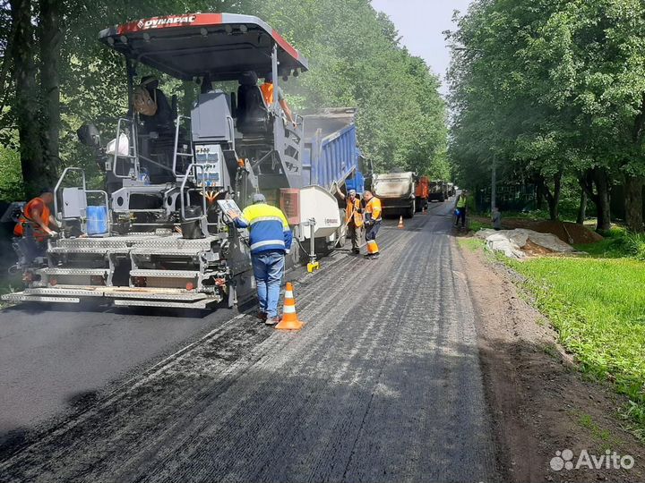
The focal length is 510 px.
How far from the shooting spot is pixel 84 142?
6781mm

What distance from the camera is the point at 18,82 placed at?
400 inches

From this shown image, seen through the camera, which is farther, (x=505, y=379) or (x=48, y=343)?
(x=48, y=343)

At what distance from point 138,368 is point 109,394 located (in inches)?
21.3

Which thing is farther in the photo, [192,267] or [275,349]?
[192,267]

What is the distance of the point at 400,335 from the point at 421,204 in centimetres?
2879

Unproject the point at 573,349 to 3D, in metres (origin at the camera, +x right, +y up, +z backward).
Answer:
(2.54, -1.09, -5.14)

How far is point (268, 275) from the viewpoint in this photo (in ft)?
19.7

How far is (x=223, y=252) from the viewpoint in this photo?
6094mm

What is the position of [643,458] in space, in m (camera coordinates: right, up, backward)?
(1.95, -1.32, -3.09)

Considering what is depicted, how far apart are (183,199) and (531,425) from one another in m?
4.46

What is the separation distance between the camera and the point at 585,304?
6.91 metres

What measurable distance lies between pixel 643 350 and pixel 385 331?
2.56 metres

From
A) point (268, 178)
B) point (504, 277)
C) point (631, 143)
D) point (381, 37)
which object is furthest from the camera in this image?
point (381, 37)

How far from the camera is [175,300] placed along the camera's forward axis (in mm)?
5613

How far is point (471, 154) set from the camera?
73.4ft

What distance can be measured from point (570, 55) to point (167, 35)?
1005cm

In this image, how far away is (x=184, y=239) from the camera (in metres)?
6.00

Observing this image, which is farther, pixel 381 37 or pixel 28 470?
pixel 381 37

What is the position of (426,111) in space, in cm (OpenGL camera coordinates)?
(905, 1131, -4419)

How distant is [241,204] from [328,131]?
5.50 m

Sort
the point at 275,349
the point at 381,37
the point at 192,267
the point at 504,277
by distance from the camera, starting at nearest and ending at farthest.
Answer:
the point at 275,349 < the point at 192,267 < the point at 504,277 < the point at 381,37

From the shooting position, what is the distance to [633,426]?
350cm
